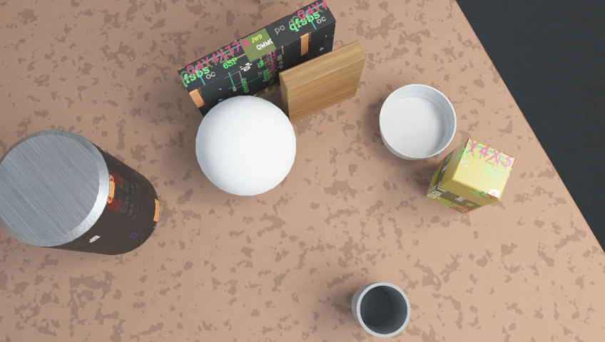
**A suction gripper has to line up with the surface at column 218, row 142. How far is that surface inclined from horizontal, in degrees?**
25°.

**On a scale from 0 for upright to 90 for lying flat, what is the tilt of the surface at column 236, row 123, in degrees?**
79°.

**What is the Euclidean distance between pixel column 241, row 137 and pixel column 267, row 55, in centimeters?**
5.9 cm.

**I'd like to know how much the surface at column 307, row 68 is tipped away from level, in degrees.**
0°.

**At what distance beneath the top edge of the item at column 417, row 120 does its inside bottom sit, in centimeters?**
1.9 cm.

